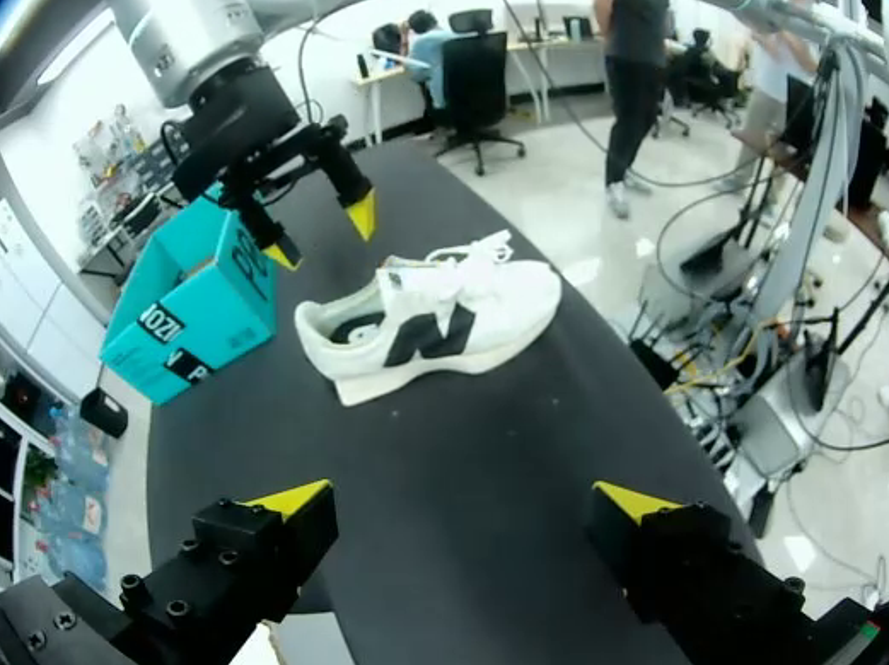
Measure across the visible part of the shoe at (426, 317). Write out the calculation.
Real size ≈ 28.3 cm
Endpoints: (304, 348), (560, 285)
Size in the image = sqrt((560 - 304)^2 + (348 - 285)^2) = 264 px
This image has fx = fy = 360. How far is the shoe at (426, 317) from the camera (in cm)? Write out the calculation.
Depth = focal length * real size / size in the image = 360 * 28.3 / 264 = 38.6 cm
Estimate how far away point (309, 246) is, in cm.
61.9
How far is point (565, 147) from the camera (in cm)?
227.5
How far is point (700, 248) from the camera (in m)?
0.985
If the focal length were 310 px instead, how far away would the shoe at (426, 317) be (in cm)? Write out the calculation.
Depth = focal length * real size / size in the image = 310 * 28.3 / 264 = 33.2 cm
